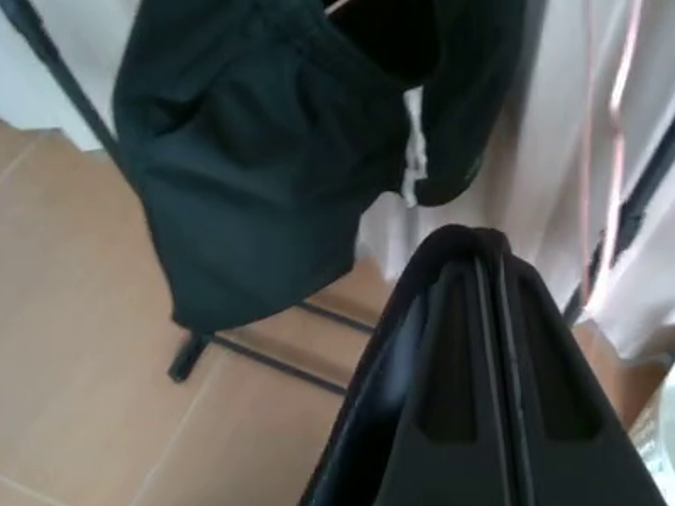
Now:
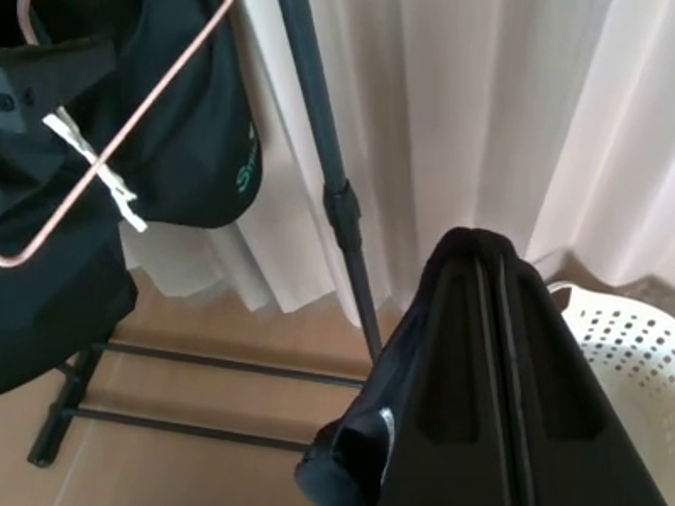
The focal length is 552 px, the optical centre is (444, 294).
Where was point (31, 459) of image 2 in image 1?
[170, 373]
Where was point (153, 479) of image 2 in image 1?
[273, 418]
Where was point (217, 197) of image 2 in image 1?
[445, 179]
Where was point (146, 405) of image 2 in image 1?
[276, 347]
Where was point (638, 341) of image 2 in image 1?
out of view
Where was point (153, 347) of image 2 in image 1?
hidden
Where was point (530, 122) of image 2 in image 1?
out of view
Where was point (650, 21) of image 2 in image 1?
out of view
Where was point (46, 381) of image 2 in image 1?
hidden
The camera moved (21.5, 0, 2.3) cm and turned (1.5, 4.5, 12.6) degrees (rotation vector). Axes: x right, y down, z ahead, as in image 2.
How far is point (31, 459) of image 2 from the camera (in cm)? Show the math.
Same point in image 1: (170, 373)
Lens distortion: small
Without the rotation = (170, 373) rotated by (-1.5, -4.5, -12.6) degrees = (139, 457)
Parallax in x = 139 - 31 = 108 px
Pixels from centre = 139 - 444 = -305 px
Depth = (focal length * move right - pixels from centre * move ahead) / parallax = (552 * 21.5 - (-305) * 2.3) / 108 = (11868 - (-701.5)) / 108 = 12569.5 / 108 = 116.4 cm
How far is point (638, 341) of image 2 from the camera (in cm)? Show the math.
Same point in image 1: out of view, so can't triangulate
Estimated depth ~ 111.2 cm
